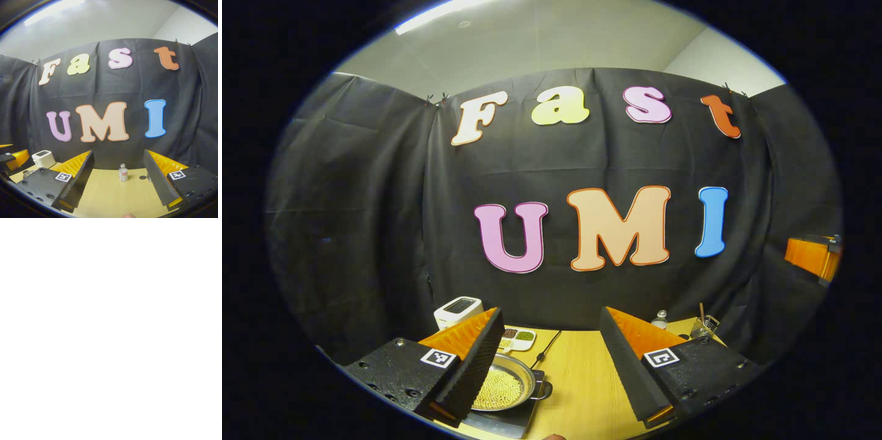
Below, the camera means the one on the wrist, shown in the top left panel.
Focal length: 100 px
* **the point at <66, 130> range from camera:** 0.727m
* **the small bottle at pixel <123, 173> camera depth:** 0.494m
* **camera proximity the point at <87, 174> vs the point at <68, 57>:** the point at <87, 174>
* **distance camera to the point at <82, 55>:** 0.725m
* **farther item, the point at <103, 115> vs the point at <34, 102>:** the point at <34, 102>
